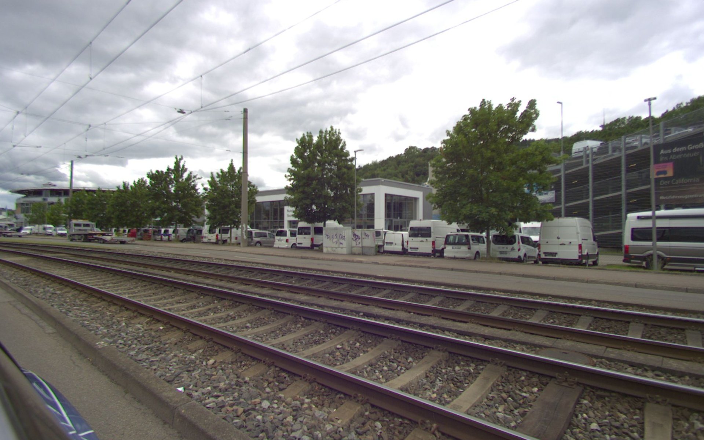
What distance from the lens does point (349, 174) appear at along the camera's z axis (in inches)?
991

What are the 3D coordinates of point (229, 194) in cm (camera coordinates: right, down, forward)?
(-1058, -210, 3301)

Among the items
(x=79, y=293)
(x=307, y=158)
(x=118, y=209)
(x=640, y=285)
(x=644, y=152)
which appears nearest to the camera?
(x=79, y=293)

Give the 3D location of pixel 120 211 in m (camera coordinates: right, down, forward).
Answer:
(-29.41, -0.88, 47.51)

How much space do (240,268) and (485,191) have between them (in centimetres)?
1200

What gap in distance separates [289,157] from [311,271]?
16.8 m

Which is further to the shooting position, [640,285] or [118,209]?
[118,209]

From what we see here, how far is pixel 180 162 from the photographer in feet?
137

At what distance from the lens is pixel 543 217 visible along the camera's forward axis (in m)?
17.1

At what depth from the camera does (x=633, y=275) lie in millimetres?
11975

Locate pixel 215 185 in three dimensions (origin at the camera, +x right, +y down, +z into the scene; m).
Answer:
(-12.08, -2.98, 33.63)

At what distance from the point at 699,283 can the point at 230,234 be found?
1266 inches

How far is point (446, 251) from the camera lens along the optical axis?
71.1 feet

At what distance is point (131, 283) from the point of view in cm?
922

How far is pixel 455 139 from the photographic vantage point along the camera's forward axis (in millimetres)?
17339

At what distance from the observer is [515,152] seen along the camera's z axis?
17640mm

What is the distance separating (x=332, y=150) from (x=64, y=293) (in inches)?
769

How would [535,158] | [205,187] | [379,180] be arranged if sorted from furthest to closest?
1. [379,180]
2. [205,187]
3. [535,158]

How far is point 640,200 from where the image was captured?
30044 millimetres

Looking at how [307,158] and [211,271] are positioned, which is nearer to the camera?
[211,271]

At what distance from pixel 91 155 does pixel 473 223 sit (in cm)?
2205

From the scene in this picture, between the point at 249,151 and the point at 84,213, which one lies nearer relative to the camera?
the point at 249,151

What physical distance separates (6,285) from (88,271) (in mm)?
3859
